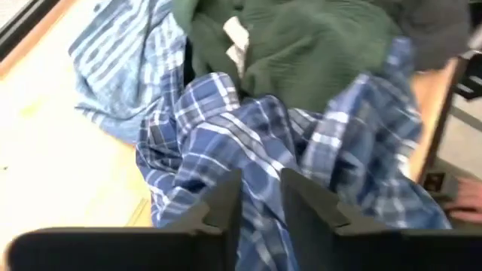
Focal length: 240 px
Is the dark garment at pixel 320,41 farther from the gripper's fingertips than 0.6 m, taking the shortest straight path? Yes or no?
No.
which vertical way in the frame should the gripper move to stay clear of the cloth at pixel 126,51?
Down.
Imagine someone sliding the cloth at pixel 126,51 over to the dark garment at pixel 320,41. Right or left, in the image?
Right.
Picture the gripper moving 0.15 m forward the way it points: would its fingertips end up past the cloth at pixel 126,51? Yes or no?
No.
